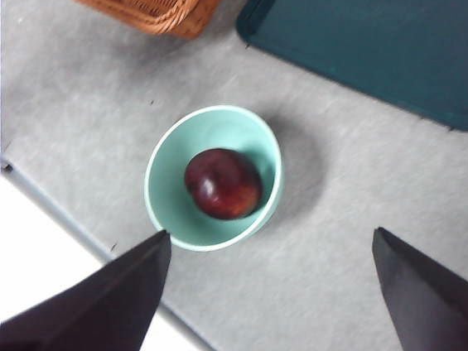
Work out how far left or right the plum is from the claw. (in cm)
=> Left: 3.9 centimeters.
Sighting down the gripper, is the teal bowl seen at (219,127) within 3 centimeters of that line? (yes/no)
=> No.
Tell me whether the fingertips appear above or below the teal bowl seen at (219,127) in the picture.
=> Below.
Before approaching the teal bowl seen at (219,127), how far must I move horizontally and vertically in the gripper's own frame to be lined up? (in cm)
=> Left: 4.4 centimeters, down: 2.3 centimeters.
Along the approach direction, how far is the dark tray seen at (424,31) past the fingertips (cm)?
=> 24.4 centimeters.
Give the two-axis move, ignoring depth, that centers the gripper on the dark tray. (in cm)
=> Right: 13.5 centimeters, up: 5.1 centimeters.
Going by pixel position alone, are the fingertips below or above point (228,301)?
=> Above.
